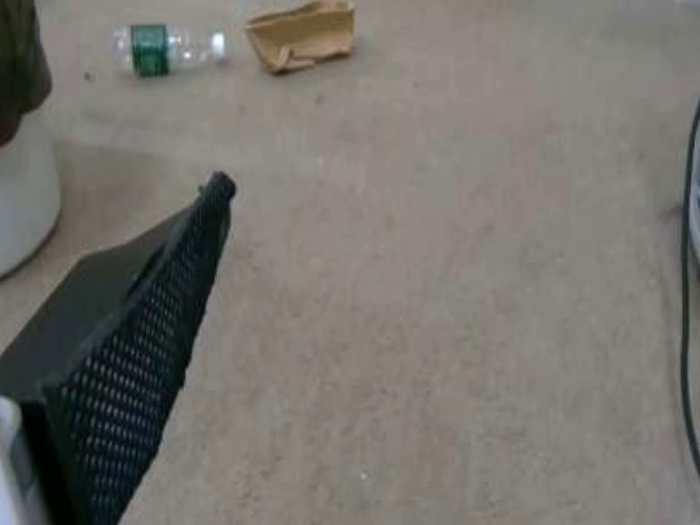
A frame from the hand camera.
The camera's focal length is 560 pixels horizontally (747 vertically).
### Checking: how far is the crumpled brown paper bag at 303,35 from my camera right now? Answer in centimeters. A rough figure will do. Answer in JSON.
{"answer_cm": 98}

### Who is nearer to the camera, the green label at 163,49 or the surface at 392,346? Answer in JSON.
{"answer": "surface at 392,346"}

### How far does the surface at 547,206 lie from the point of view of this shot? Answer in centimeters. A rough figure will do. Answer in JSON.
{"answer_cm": 75}

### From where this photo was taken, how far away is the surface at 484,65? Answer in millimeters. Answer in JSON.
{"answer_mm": 1013}

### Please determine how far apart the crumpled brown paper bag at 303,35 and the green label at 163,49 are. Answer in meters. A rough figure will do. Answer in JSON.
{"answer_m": 0.23}

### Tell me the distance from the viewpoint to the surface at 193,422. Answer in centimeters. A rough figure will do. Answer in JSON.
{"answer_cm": 55}

